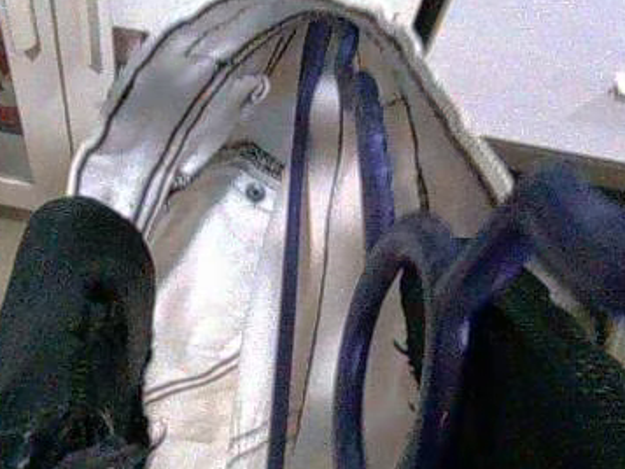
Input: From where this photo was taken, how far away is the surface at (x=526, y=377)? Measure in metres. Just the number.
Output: 0.071
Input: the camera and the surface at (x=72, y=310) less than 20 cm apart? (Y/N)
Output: Y
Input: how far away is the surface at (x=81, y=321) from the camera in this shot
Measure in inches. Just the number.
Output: 2.8
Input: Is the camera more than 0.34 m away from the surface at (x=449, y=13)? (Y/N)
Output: Y
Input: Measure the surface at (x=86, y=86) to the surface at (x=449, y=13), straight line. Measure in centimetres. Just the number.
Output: 39.6
